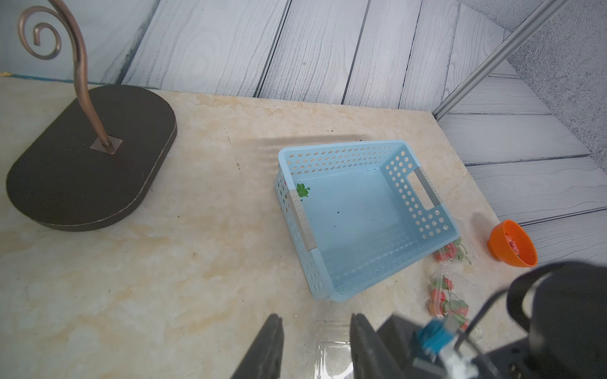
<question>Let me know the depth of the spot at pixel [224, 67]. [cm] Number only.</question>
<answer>38.2</answer>
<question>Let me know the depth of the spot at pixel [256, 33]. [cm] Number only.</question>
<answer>36.5</answer>
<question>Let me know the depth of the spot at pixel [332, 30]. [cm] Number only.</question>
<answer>41.4</answer>
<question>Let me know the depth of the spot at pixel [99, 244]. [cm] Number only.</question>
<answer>24.1</answer>
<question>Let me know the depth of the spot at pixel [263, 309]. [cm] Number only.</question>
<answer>28.0</answer>
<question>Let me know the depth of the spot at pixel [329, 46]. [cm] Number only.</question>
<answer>43.5</answer>
